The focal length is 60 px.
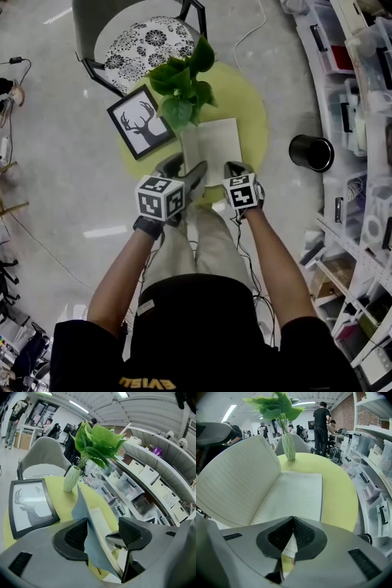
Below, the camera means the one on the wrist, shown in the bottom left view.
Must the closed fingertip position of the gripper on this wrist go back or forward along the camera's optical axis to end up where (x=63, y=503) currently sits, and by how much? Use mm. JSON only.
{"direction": "forward", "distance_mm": 110}

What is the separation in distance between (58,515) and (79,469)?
0.610 feet

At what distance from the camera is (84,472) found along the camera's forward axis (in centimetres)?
197.2

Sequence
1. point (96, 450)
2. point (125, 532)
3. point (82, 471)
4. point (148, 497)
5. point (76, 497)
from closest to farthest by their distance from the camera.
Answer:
point (125, 532), point (96, 450), point (76, 497), point (148, 497), point (82, 471)

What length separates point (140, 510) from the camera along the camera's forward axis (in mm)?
801

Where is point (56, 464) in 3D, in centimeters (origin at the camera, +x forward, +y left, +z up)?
(56.1, 47.5, 29.3)

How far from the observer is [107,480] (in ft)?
3.789

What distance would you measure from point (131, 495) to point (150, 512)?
414mm

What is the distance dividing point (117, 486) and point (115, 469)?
0.382m

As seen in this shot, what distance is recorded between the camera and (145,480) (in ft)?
2.244

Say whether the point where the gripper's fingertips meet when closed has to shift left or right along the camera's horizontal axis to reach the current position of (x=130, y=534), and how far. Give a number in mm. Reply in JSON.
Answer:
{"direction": "right", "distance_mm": 25}

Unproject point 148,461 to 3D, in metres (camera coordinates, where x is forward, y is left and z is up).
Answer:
(0.844, -0.998, 0.585)

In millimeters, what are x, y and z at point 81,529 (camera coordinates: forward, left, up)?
(74, 25, -59)

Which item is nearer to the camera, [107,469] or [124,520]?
[124,520]

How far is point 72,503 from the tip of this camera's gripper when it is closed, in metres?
0.191

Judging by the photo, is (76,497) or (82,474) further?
(82,474)

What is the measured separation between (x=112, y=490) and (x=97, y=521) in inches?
36.10

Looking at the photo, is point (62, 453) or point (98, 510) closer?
point (98, 510)

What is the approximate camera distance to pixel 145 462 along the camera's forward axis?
101.7 cm

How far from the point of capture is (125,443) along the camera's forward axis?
37.75 inches

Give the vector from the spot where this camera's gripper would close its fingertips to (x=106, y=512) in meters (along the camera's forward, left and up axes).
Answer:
(0.223, -0.032, -0.083)

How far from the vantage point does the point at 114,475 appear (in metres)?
1.036

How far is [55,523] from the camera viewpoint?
152 millimetres

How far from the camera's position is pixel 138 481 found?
113.2 cm

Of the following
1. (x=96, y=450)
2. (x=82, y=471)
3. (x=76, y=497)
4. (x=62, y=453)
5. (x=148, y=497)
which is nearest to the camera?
(x=96, y=450)

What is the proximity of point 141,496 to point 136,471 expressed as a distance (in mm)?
420

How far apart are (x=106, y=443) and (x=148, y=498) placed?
4.835ft
